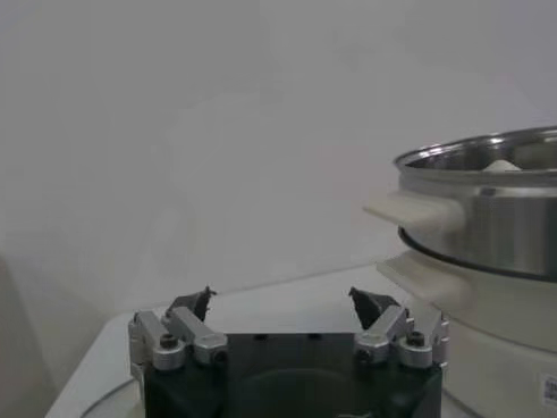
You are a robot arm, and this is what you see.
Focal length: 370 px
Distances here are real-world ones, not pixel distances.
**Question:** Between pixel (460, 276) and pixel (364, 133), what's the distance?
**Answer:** about 40.9 centimeters

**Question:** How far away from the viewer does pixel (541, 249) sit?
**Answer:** about 24.1 centimeters

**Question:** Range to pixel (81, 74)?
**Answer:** about 57.6 centimeters

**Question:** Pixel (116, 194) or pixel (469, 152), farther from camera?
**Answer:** pixel (116, 194)

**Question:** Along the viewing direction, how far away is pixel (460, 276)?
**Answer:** about 29.2 centimeters

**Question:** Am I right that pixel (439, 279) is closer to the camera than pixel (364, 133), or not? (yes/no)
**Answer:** yes

